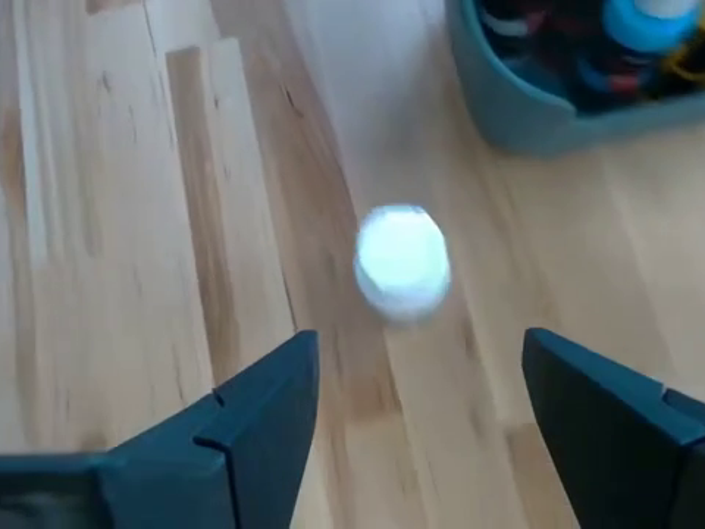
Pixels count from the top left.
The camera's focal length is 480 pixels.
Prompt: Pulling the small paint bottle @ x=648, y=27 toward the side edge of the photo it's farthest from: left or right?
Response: left

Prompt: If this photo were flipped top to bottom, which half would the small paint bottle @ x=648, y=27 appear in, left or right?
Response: right

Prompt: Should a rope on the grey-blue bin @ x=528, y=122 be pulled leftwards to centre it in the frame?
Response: yes

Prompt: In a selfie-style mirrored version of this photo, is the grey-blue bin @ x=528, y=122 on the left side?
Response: yes

